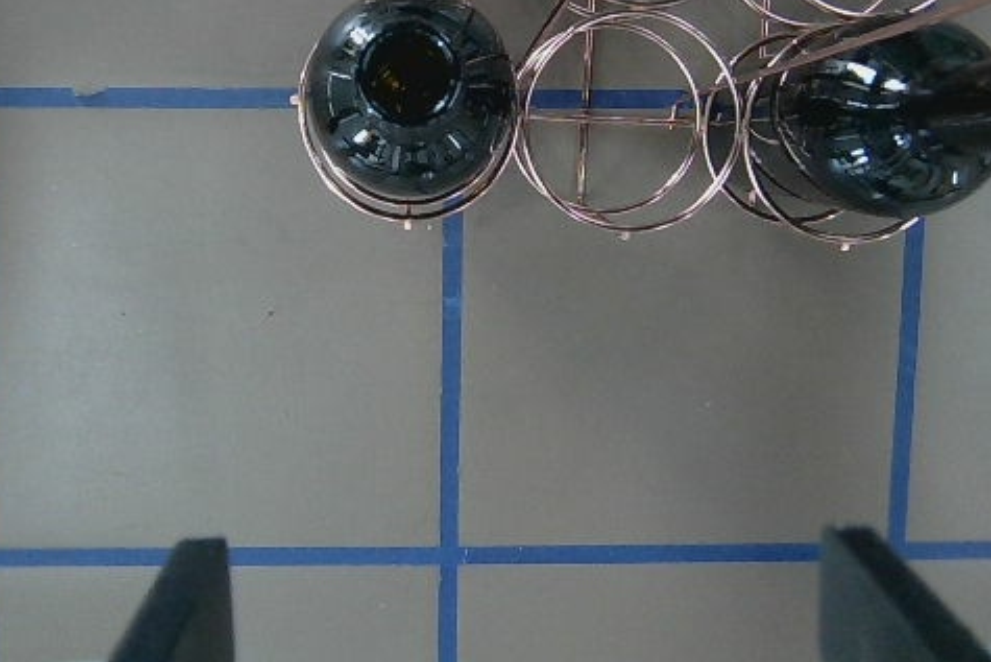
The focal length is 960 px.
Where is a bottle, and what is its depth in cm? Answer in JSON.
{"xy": [898, 124], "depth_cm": 31.0}
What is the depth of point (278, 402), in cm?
49.7
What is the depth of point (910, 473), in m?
0.508
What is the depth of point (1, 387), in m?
0.493
